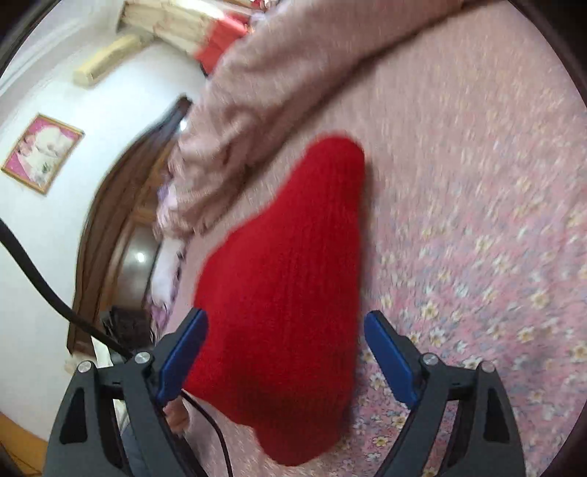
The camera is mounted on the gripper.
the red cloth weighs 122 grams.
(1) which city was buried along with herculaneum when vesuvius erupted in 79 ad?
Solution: pompeii was buried in that eruption.
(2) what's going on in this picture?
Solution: a gripper with black and blue fingers is reaching toward a bunched-up red cloth on a bed with a floral cover.
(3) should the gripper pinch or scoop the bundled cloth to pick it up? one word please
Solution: pinch
(4) What's the distance between the point at pixel (289, 293) and the dark wooden headboard at pixel (121, 219)? (Unit: inches) Reply in plain English.
Solution: The actual distance between the point at pixel (289, 293) and the dark wooden headboard at pixel (121, 219) is close to 58.5 inches.
(5) Say the depth of the point at pixel (289, 293). (Unit: inches) Reply in plain English.
Solution: The z-distance from the camera to the point at pixel (289, 293) is 5.2 inches.
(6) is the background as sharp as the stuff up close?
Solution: no, it's a bit blurry
(7) How far back from the lens is the dark wooden headboard at pixel (121, 219)? (Unit: inches) Reply in plain English.
Solution: The range from the camera to the dark wooden headboard at pixel (121, 219) is 45.6 inches.
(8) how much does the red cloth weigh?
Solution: the red cloth weighs 122 grams.
(9) What's the depth of pixel (422, 81) in this frame? (Unit: inches) Reply in plain English.
Solution: The distance between the lens and pixel (422, 81) is 6.0 inches.
